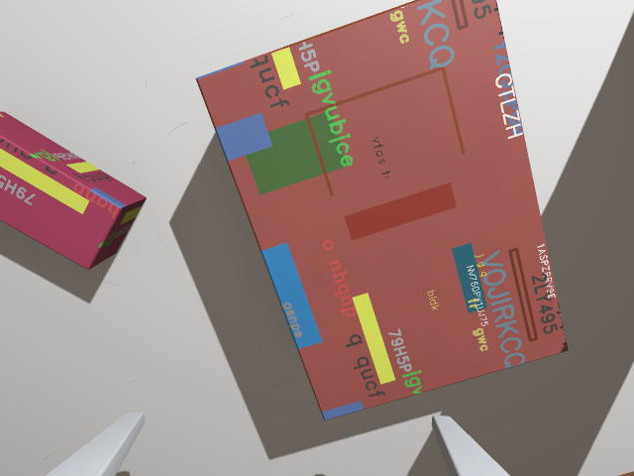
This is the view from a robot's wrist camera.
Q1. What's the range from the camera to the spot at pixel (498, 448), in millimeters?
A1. 274 mm.

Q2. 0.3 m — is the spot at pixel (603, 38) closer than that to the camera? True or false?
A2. True.

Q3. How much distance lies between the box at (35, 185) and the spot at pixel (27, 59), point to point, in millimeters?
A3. 69 mm.

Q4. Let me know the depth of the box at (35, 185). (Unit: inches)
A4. 7.9 in.

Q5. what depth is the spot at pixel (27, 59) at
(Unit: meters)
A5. 0.217 m.

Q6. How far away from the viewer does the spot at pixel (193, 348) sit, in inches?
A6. 10.1 in.

